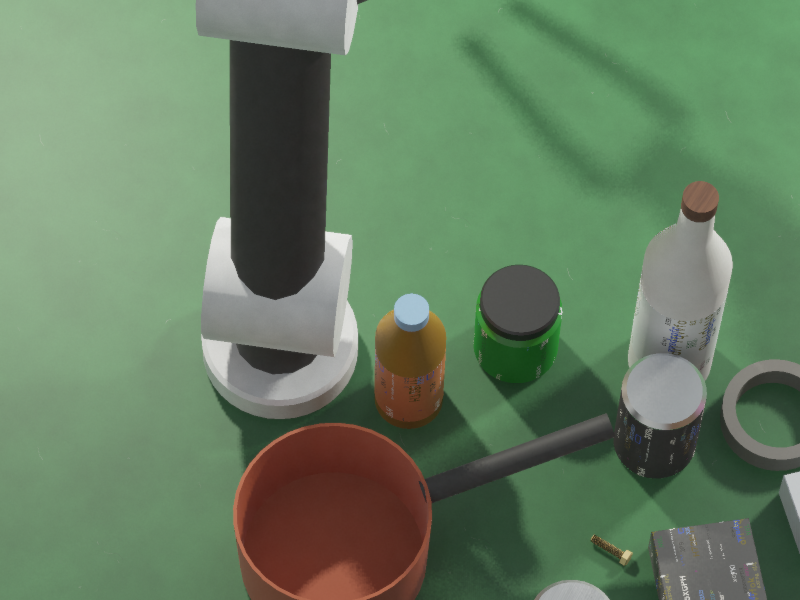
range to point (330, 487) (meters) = 2.87
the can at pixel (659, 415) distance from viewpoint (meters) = 2.79
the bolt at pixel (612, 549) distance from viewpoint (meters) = 2.84
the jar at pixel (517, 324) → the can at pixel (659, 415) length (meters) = 0.15
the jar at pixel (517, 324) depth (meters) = 2.84
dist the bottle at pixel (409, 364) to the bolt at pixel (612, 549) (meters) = 0.25
